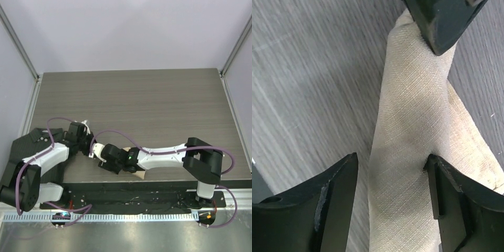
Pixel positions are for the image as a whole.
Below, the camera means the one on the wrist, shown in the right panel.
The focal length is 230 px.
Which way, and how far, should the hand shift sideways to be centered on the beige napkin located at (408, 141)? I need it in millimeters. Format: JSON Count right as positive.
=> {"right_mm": 10}
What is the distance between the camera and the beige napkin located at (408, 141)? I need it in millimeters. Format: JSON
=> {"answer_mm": 144}
